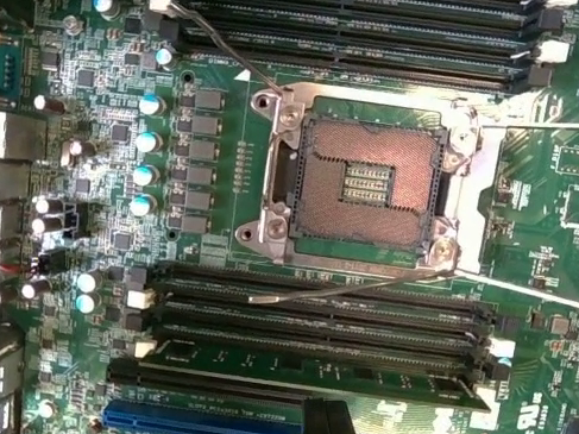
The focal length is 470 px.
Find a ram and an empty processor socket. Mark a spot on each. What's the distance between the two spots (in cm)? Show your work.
Ram: pixel (309, 373), depth ≈ 18.9 cm
Empty processor socket: pixel (362, 178), depth ≈ 19.7 cm
Difference in the image plane ≈ 8.3 cm
Depth difference = 19.7 − 18.9 = 0.8 cm
Straight-line distance = √(difference in the image plane² + depth difference²) = √(8.3² + 0.8²) = 8.3 cm
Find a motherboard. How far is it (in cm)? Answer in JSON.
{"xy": [571, 181], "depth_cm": 19.5}
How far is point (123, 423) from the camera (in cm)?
20.6
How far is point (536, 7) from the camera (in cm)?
17.7
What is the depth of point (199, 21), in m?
0.181
